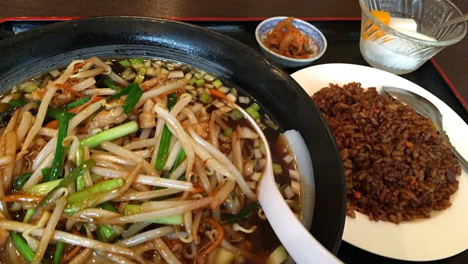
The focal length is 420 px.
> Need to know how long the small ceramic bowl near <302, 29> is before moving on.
Roughly 85 millimeters.
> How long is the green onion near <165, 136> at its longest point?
Roughly 54 millimeters.
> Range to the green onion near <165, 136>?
Roughly 295 millimeters.
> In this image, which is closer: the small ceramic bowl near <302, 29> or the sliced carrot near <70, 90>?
The sliced carrot.
